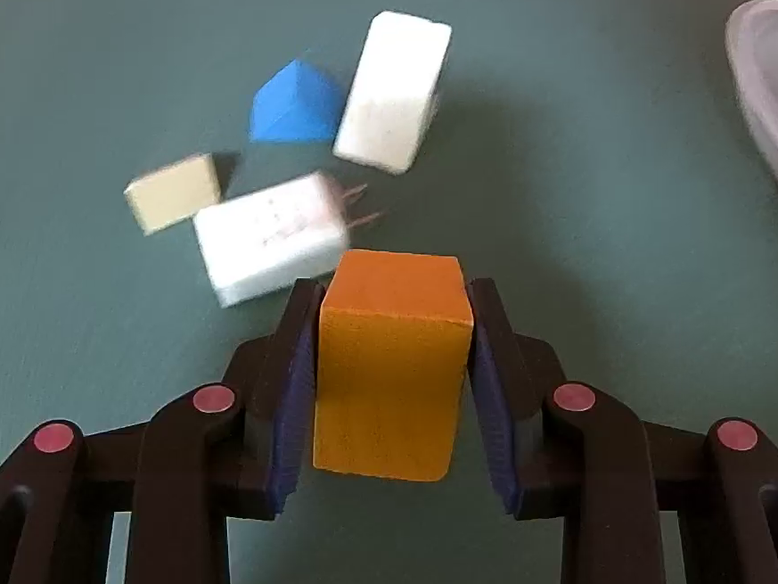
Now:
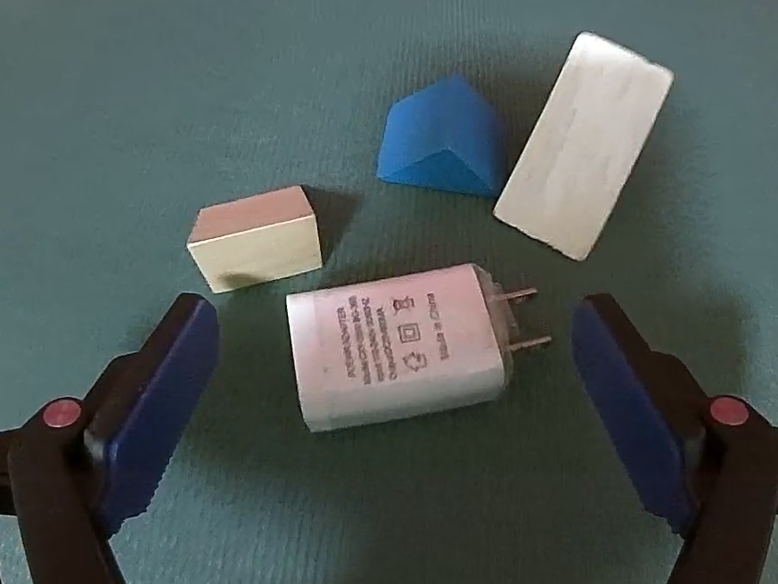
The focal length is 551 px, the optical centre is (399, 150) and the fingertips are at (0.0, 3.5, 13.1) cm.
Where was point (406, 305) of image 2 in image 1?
[269, 204]
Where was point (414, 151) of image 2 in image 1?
[274, 116]
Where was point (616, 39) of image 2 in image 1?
[410, 11]
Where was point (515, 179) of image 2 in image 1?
[345, 125]
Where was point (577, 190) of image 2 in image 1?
[390, 126]
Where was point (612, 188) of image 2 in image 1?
[416, 118]
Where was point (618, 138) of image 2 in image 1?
[414, 82]
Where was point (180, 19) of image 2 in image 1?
[90, 55]
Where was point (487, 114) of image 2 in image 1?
[326, 85]
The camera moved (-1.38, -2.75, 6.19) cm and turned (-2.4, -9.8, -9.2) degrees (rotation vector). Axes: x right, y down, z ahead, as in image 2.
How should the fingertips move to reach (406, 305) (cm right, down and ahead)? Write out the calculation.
Match in image 1: (269, 204)
Lens distortion: small
With the camera's turn undone = (269, 204) rotated by (2.4, 9.8, 9.2) degrees = (360, 166)
Disparity in y = 166 - 305 = -139 px
Pixels from centre = 166 - 150 = 16 px
Depth = (focal length × move down - pixels from centre × move ahead) / disparity = (551 × (-2.75) - 16 × 6.19) / (-139) = (-1515.25 - 99.04) / (-139) = -1614.29 / (-139) = 11.6 cm
Right of the camera = (x - centre x) × depth / focal length = (406 - 399) × 11.6 / 551 = 0.1 cm
Down from the camera = (y - centre y) × depth / focal length = (305 - 150) × 11.6 / 551 = 3.3 cm
From the fingertips = (right, down, depth) - fingertips = (0.1, 3.3, 11.6) - (0.0, 3.5, 13.1) = (0.1, -0.2, -1.5) cm
Between the fingers? yes
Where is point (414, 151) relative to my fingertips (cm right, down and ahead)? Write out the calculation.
Match in image 1: (274, 116)
Lens distortion: small
With the camera's turn undone = (274, 116) rotated by (2.4, 9.8, 9.2) degrees = (378, 82)
Disparity in y = 82 - 151 = -69 px
Pixels from centre = 82 - 150 = -68 px
Depth = (focal length × move down - pixels from centre × move ahead) / disparity = (551 × (-2.75) - (-68) × 6.19) / (-69) = (-1515.25 - (-420.92)) / (-69) = -1094.33 / (-69) = 15.9 cm
Right of the camera = (x - centre x) × depth / focal length = (414 - 399) × 15.9 / 551 = 0.4 cm
Down from the camera = (y - centre y) × depth / focal length = (151 - 150) × 15.9 / 551 = 0.0 cm
From the fingertips = (right, down, depth) - fingertips = (0.4, 0.0, 15.9) - (0.0, 3.5, 13.1) = (0.4, -3.5, 2.8) cm
Between the fingers? no
